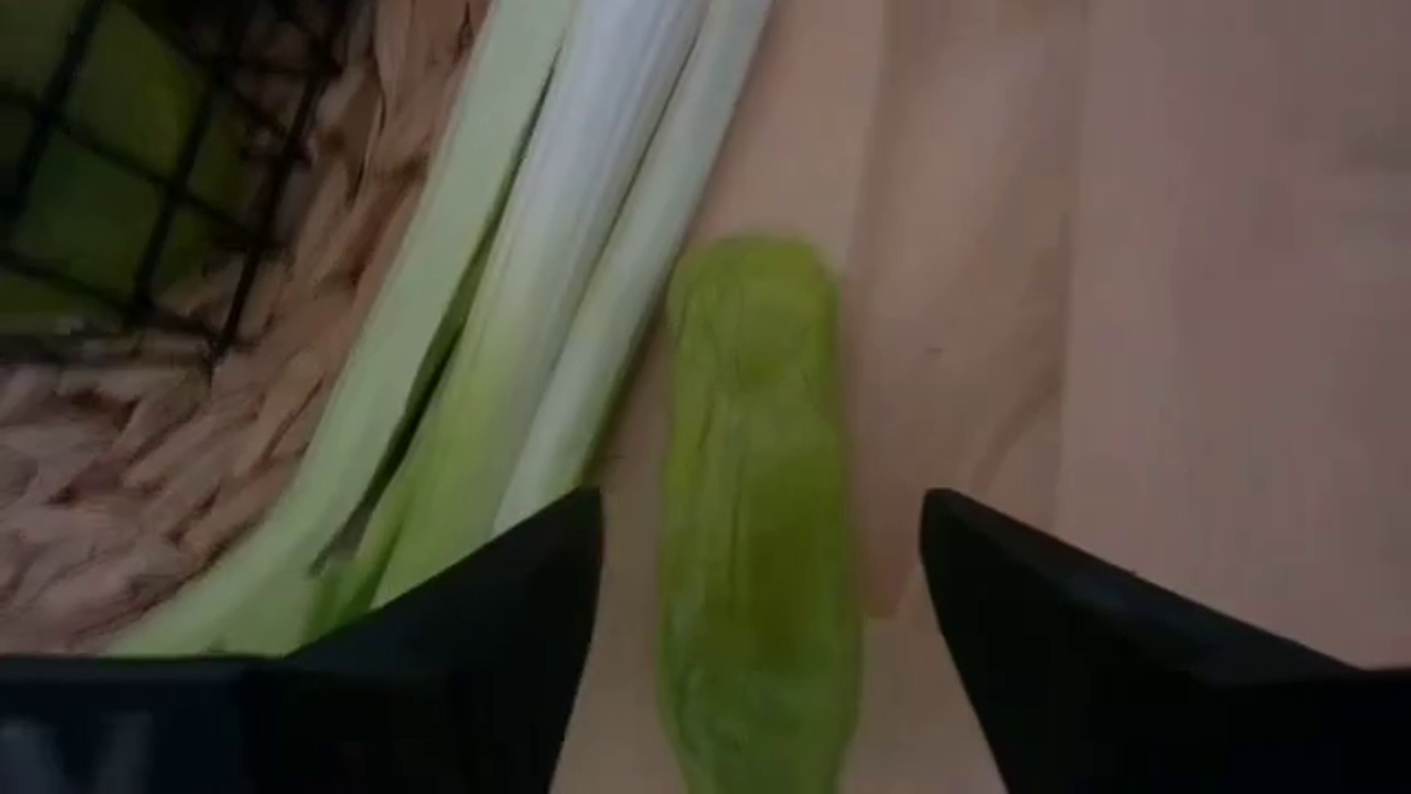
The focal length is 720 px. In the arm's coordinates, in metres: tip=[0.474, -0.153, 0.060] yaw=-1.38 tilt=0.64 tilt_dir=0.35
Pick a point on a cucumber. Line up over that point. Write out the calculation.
Cucumber: at (752, 508)
Going straight down, the gripper lands at: (783, 551)
Error right in the picture ≈ -0.005 m
Error up in the picture ≈ 0.009 m
Picture right, in the arm's axes = (cos(yaw), sin(yaw)) = (cos(-1.38), sin(-1.38)) = (0.190, -0.982)
Picture up, in the arm's axes = (-sin(yaw), cos(yaw)) = (0.982, 0.190)
Move = error right × picture right + error up × picture up = -0.005 × (0.190, -0.982) + 0.009 × (0.982, 0.190) = (0.008, 0.007) m
New position = tip + move = (0.474, -0.153) + (0.008, 0.007) = (0.482, -0.146) m
Distance to move = √(0.008² + 0.007²) = 0.011 m
Already lined up (within 0.02 m)? 0.011 < 0.02, so yes
